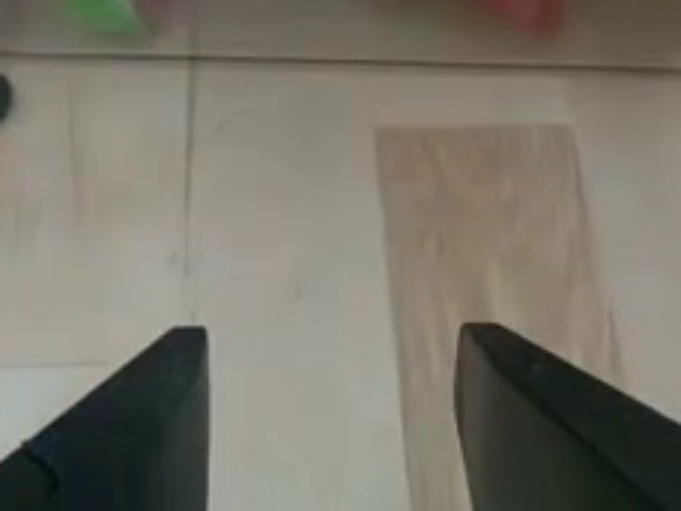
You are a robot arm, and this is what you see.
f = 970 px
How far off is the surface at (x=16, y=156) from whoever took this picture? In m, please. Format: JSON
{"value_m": 0.220}
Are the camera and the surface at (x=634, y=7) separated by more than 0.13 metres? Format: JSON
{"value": true}
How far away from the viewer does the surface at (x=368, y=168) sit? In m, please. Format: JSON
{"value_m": 0.224}
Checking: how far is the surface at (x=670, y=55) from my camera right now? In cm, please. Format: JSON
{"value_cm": 23.3}
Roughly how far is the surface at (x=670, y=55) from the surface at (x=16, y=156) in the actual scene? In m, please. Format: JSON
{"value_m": 0.156}
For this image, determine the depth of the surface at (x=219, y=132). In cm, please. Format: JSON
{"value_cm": 22.6}
